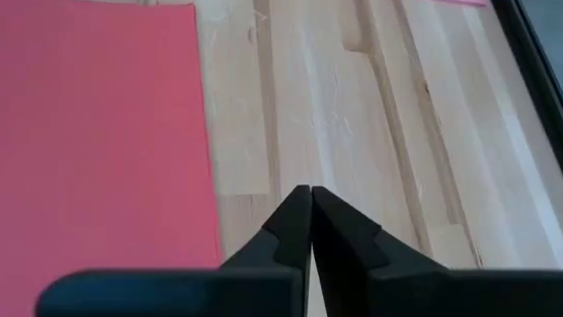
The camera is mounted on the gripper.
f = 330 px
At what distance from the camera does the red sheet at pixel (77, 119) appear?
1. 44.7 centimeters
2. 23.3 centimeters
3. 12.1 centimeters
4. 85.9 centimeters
2.
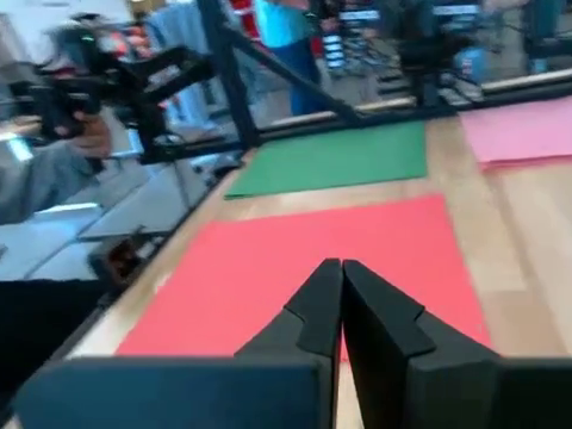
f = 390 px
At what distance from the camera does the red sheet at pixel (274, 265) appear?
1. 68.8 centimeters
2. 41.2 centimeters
2.
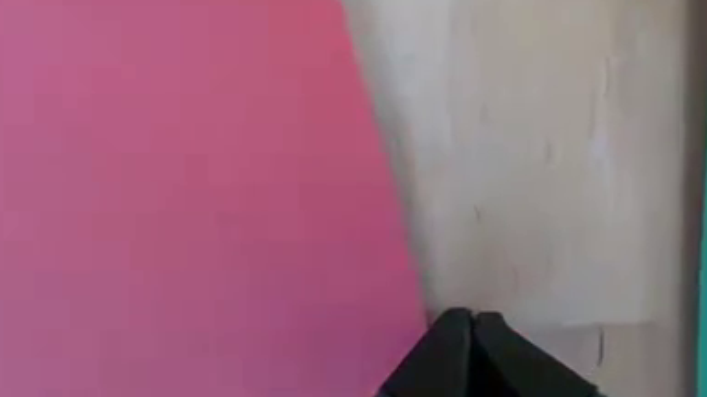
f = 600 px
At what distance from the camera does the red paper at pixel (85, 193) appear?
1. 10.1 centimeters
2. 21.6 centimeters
1.
